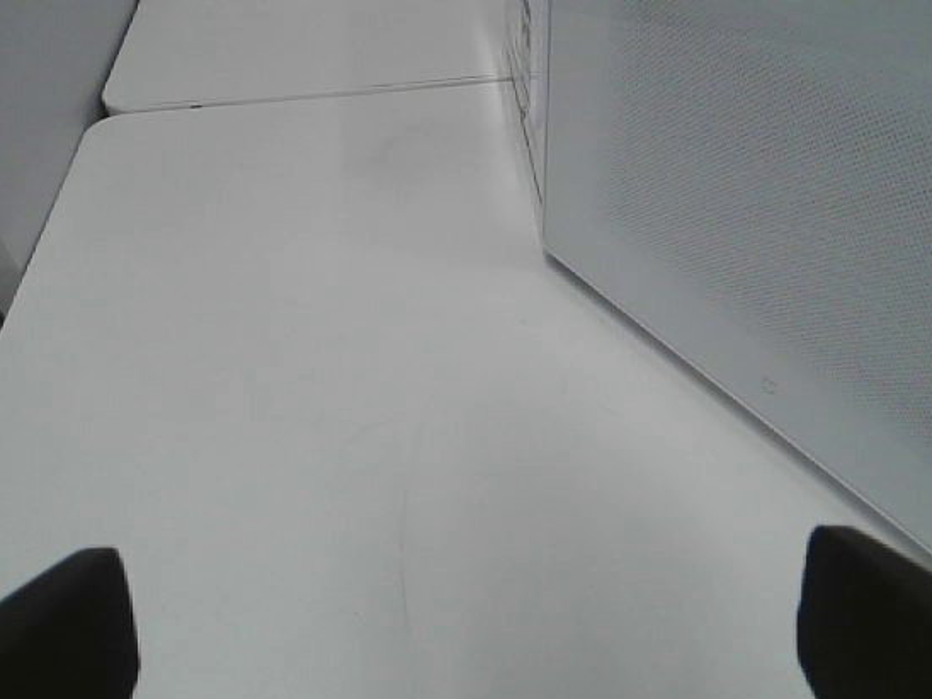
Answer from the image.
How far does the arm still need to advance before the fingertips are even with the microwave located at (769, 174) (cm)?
26 centimeters along the approach axis.
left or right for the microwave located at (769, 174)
From what I can see, right.
